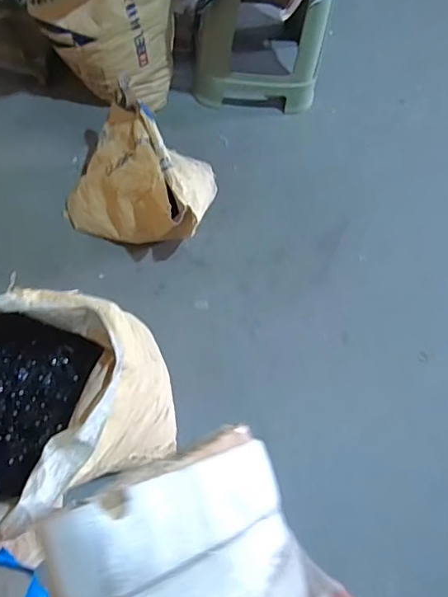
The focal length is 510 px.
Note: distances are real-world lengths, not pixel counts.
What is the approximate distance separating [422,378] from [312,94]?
0.906 meters

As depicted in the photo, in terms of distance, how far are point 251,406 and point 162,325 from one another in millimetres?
329

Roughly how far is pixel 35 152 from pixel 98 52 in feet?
1.235

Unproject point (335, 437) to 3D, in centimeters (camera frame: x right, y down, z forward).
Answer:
(29.4, 37.3, 139.5)

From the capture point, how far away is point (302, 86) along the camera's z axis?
1.574 meters

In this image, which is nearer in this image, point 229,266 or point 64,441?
point 64,441

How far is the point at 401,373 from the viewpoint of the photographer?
139.5 centimetres

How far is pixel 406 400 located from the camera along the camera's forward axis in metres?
1.392

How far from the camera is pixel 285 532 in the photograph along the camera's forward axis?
352mm

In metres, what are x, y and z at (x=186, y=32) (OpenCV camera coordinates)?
(-0.117, -0.813, 1.568)

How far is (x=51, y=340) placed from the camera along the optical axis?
0.843m

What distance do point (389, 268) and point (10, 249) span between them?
108.5cm

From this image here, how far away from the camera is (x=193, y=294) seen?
4.677 feet

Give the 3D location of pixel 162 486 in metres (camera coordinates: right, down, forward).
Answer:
(-0.037, 0.113, 0.303)

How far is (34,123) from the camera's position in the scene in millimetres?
1579

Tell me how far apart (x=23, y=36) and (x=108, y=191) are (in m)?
0.616

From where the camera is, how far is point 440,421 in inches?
54.24

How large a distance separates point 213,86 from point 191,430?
3.376 ft

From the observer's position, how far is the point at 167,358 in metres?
1.391

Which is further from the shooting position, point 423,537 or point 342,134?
point 342,134

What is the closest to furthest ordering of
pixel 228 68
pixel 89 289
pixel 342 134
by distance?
pixel 89 289
pixel 228 68
pixel 342 134

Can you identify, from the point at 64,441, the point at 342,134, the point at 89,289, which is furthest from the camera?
the point at 342,134
